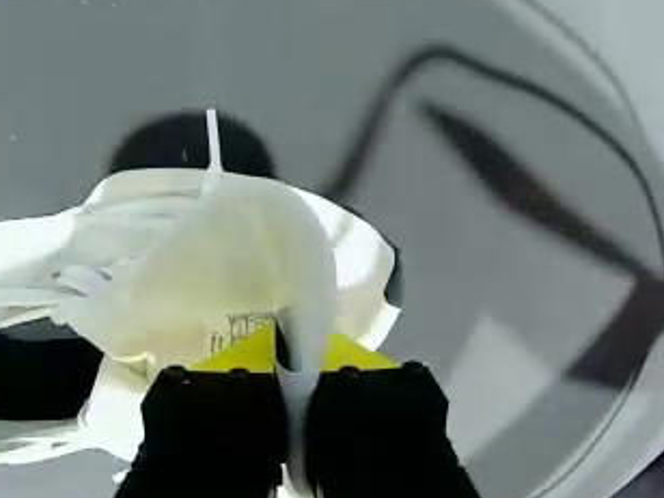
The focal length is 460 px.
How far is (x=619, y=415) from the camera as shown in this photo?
342mm

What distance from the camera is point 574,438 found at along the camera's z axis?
0.320m

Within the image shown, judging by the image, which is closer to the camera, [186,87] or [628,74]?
[186,87]

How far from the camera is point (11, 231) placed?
0.149m

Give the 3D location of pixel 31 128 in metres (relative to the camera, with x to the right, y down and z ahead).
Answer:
(-0.124, -0.045, 0.155)

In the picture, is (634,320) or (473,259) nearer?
(473,259)

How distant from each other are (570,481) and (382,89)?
379 mm

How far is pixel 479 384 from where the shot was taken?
0.860 feet

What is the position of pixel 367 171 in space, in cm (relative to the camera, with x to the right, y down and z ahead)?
(1.6, -3.5, 20.8)

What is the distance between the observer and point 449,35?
20.8 cm

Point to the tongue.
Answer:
[223, 255]

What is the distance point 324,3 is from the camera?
0.184 meters

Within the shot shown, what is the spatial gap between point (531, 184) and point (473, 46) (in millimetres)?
85

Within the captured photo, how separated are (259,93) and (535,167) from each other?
16.1 cm

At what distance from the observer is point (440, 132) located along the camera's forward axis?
0.711 feet

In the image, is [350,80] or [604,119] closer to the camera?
[350,80]

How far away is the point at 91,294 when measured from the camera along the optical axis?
6.01 inches

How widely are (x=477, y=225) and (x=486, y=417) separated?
5.10 inches
